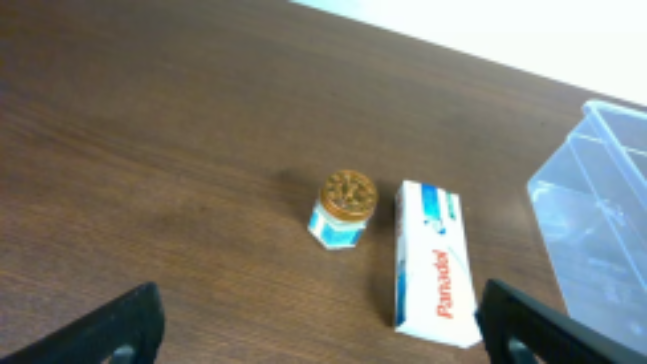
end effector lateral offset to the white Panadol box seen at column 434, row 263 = right 3.0 inches
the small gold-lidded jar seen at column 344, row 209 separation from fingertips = 4.9 inches
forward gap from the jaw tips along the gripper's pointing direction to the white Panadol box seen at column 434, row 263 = 4.4 inches
